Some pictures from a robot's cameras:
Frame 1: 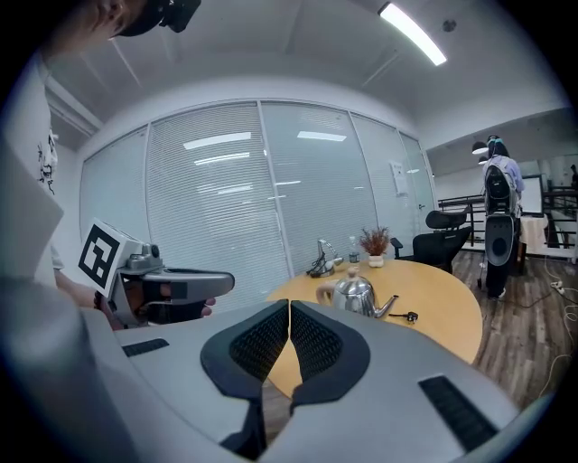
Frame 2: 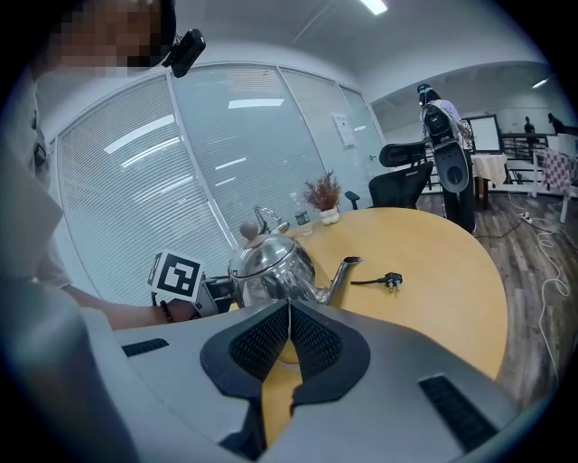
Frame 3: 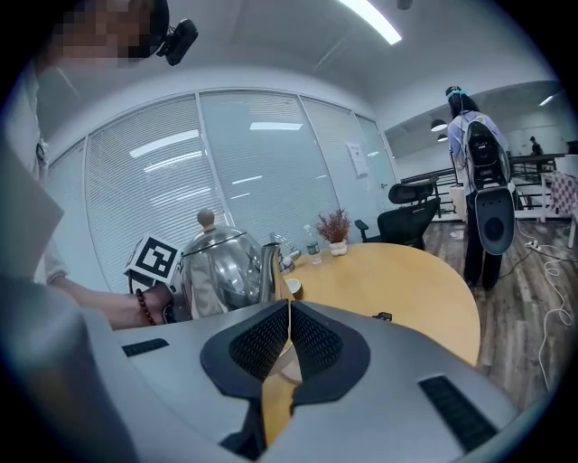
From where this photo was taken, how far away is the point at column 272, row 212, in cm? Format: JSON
{"result_cm": 106}
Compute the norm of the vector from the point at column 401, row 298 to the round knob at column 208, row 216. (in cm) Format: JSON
{"result_cm": 51}
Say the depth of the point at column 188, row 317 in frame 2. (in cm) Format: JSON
{"result_cm": 16}
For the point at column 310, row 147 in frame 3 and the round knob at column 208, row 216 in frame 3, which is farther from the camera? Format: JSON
{"result": "point at column 310, row 147 in frame 3"}
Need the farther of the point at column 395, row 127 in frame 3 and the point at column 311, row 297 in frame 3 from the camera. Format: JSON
{"result": "point at column 395, row 127 in frame 3"}
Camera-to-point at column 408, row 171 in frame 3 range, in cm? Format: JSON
{"result_cm": 259}
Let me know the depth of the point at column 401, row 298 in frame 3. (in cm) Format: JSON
{"result_cm": 31}
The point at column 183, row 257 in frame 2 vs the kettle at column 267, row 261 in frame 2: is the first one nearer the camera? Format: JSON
{"result": false}
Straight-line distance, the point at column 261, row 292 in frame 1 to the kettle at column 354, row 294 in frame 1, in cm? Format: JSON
{"result_cm": 90}
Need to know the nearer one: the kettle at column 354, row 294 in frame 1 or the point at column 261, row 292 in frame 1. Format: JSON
{"result": "kettle at column 354, row 294 in frame 1"}
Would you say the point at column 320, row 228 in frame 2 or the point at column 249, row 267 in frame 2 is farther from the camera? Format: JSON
{"result": "point at column 320, row 228 in frame 2"}
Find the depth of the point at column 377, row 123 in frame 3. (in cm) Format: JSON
{"result_cm": 215}
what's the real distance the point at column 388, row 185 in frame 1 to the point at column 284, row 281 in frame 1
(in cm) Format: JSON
{"result_cm": 168}
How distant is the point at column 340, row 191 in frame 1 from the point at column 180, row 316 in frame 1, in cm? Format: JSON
{"result_cm": 138}
